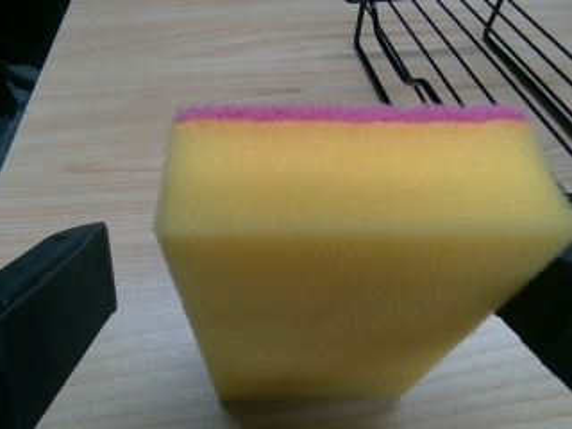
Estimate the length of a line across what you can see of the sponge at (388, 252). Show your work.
Actual span ≈ 6.7 cm
Opposite edges: (163, 252), (560, 252)
Apparent span = 560 - 163 = 397 px
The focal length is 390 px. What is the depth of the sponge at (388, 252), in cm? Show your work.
Depth = focal length × actual span / apparent span = 390 × 6.7 / 397 = 6.6 cm
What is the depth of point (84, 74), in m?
0.270
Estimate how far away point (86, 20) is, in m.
0.316
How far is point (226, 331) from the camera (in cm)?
8.9
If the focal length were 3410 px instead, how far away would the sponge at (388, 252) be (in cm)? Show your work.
Depth = focal length × actual span / apparent span = 3410 × 6.7 / 397 = 57.5 cm
